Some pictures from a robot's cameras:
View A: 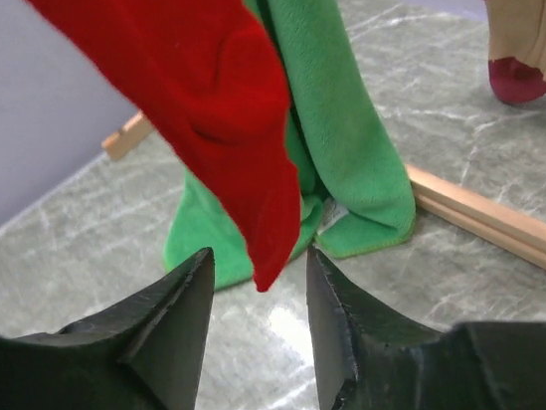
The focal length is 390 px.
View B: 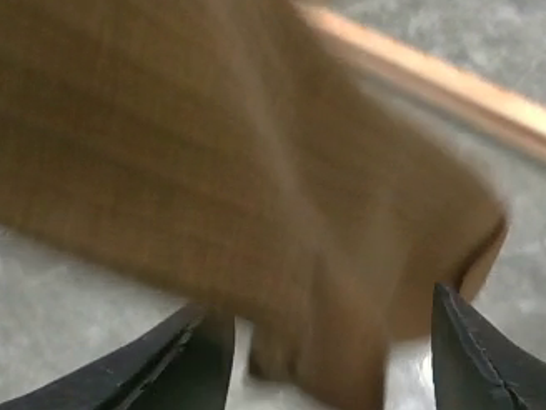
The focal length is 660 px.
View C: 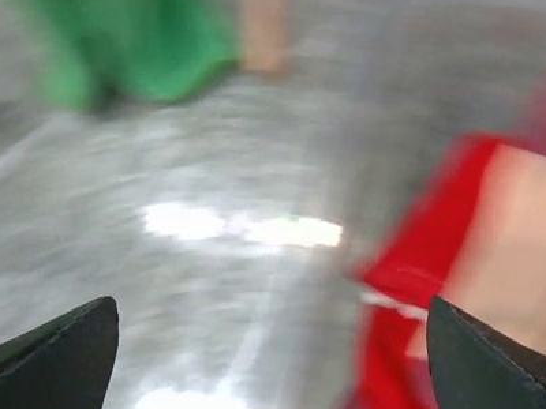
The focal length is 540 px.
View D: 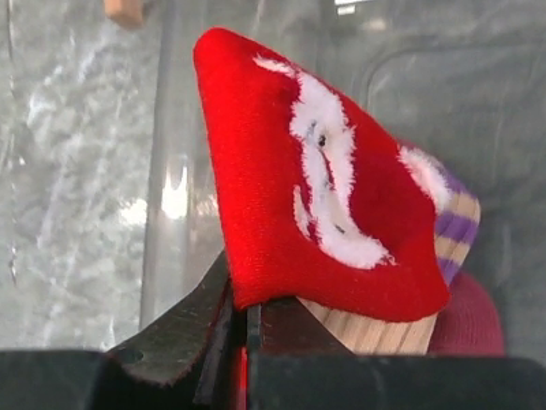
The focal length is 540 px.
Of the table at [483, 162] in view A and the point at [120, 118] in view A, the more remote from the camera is the point at [120, 118] in view A.
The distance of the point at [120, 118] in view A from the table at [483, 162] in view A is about 433 mm.
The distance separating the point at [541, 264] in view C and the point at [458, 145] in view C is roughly 129 mm.
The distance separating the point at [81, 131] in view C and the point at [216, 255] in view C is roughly 155 mm.
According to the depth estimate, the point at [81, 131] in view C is 430 mm from the camera.
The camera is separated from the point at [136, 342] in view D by 82 mm.
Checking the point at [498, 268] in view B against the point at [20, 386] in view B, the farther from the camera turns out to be the point at [20, 386] in view B.
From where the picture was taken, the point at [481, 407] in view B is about 84 mm away.
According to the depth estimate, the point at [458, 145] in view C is 339 mm from the camera.
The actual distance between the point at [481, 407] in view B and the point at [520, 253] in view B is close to 252 mm.
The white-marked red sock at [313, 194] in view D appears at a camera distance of 124 mm.
